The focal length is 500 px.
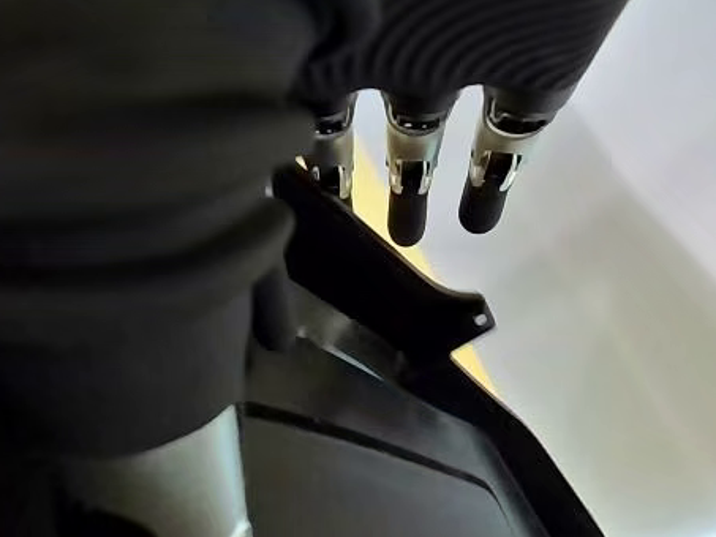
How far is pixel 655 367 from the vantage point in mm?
582

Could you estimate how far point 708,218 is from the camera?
0.54 meters

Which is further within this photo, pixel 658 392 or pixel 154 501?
pixel 658 392

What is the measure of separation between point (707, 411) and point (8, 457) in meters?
0.67

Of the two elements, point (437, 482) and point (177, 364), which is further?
point (437, 482)

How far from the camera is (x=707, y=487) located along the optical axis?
21.14 inches

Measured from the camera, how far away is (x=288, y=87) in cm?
6.4

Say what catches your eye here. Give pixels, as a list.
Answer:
- thin raised flange (380, 275)

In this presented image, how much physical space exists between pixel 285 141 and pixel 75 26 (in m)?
0.02

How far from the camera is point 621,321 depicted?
2.002ft

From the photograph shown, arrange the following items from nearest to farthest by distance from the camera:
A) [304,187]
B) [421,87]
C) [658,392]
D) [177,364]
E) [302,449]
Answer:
[177,364]
[421,87]
[302,449]
[304,187]
[658,392]

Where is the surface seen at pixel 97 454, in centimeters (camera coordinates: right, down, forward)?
(-3.4, 2.4, 6.4)

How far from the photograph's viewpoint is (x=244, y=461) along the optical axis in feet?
0.37

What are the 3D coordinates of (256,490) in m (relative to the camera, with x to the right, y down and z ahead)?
(-0.023, 0.050, 0.109)

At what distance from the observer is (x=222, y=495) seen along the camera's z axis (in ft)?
0.24

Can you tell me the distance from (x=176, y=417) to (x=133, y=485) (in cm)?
1.1

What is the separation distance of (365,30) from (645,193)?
633mm

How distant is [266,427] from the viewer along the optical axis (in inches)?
4.92
